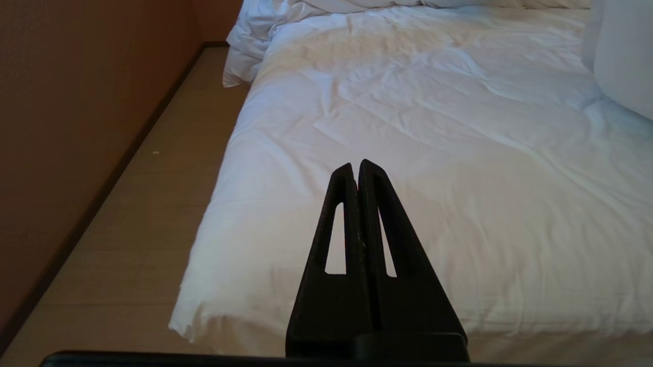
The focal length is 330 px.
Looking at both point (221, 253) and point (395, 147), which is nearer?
point (221, 253)

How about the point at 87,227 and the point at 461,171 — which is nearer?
the point at 461,171

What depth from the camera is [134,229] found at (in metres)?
1.21

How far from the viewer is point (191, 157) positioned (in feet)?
4.91

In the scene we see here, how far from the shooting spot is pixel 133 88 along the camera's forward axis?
1.54 meters

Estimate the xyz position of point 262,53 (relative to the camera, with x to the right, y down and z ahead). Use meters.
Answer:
(-0.223, -0.472, 1.162)

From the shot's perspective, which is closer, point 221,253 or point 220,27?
point 221,253

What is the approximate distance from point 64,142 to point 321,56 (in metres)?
0.96

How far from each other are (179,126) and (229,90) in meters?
0.40

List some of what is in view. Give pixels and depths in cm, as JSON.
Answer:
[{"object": "bed", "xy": [407, 127], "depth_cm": 62.0}]

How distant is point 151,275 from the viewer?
107.4cm

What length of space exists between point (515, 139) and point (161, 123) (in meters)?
1.64

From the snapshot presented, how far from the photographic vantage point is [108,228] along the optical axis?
47.91 inches

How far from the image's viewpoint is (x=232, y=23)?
2363mm

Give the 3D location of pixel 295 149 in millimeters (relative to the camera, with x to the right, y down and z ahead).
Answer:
(-53, -66, 570)

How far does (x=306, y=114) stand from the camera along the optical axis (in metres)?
0.65

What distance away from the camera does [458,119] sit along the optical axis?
63.8cm

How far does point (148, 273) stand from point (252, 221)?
2.639 ft
